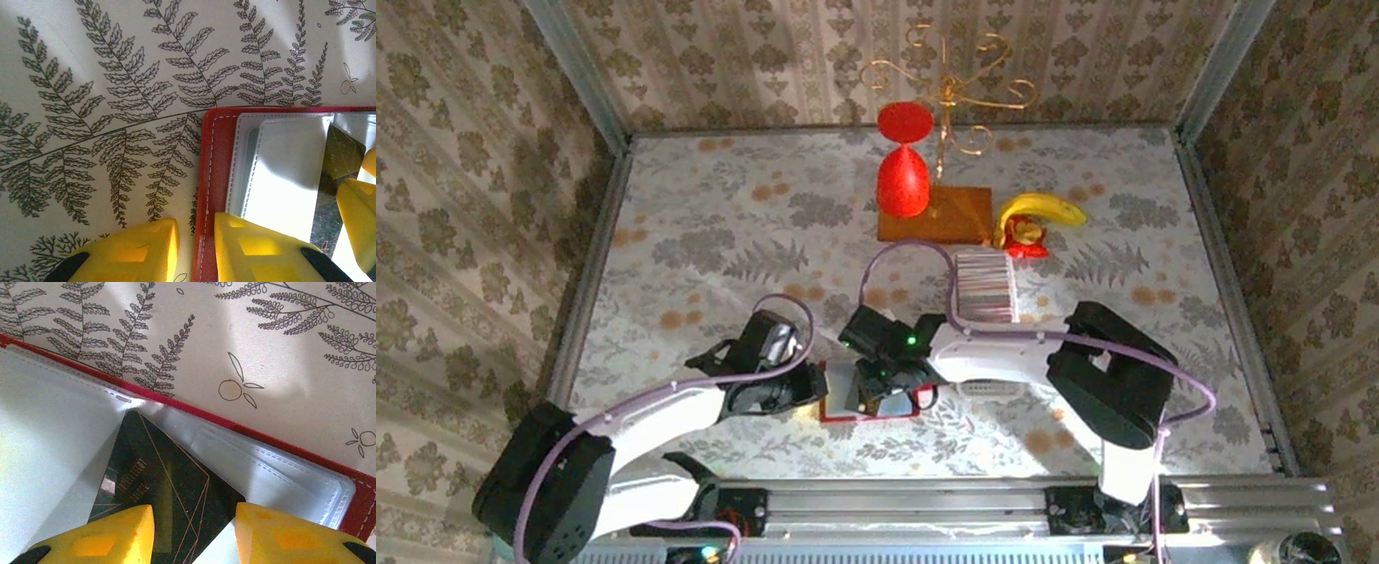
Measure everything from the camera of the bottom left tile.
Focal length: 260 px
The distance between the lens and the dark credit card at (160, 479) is 4in.
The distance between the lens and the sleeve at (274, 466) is 4in.
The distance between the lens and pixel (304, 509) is 4in.
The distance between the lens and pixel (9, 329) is 4in.
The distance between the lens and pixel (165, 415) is 4in.
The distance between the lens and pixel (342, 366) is 3in.
